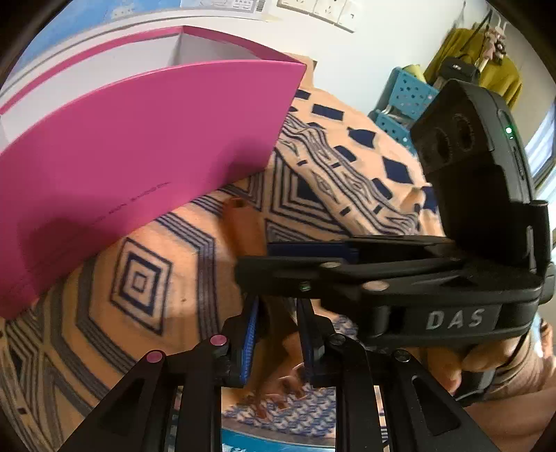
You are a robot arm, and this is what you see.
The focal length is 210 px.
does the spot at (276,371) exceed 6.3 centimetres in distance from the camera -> yes
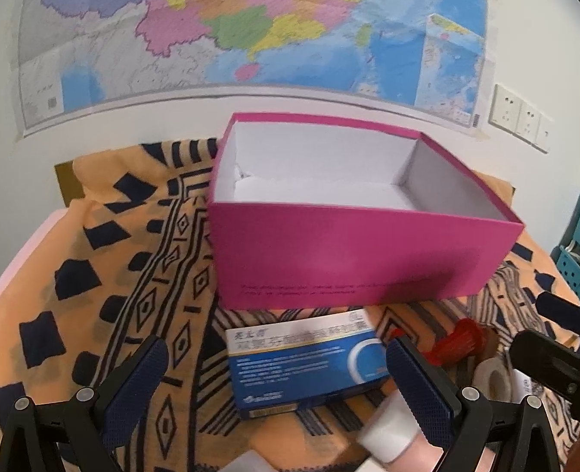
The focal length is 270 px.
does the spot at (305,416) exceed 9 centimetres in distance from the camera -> yes
